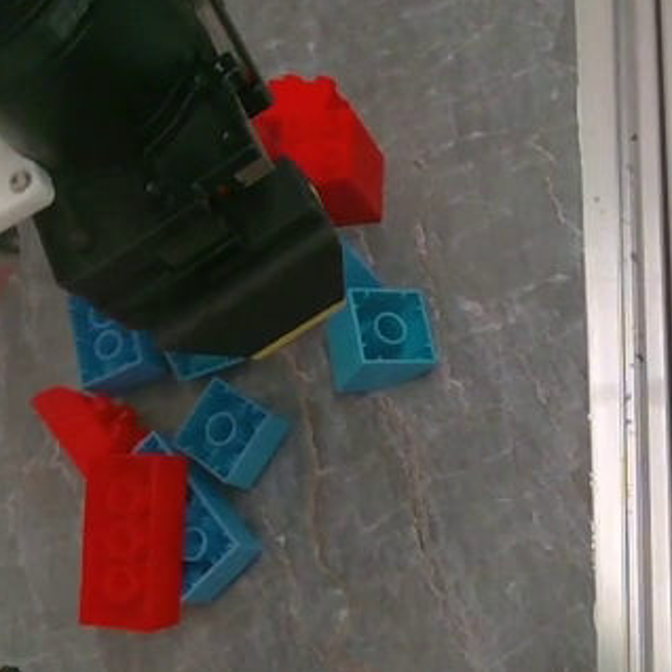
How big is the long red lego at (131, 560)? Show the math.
Actual size ≈ 6.3 cm
Endpoints: (128, 628), (138, 455)
Apparent size = √((138 - 128)² + (628 - 455)²) = 173 px
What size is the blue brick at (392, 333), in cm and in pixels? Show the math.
Actual size ≈ 4.0 cm
Endpoints: (329, 346), (429, 327)
Apparent size = √((429 - 329)² + (346 - 327)²) = 102 px
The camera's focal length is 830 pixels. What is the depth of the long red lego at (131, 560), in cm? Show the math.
Depth = focal length · actual size / apparent size = 830 · 6.3 / 173 = 30.2 cm
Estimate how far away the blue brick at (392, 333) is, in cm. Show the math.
Depth = focal length · actual size / apparent size = 830 · 4.0 / 102 = 32.5 cm
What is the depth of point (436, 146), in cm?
35.8
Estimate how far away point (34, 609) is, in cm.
36.1
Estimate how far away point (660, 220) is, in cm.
32.1
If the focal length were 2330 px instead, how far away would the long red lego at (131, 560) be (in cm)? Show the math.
Depth = focal length · actual size / apparent size = 2330 · 6.3 / 173 = 84.8 cm
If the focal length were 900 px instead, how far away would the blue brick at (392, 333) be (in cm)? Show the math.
Depth = focal length · actual size / apparent size = 900 · 4.0 / 102 = 35.3 cm
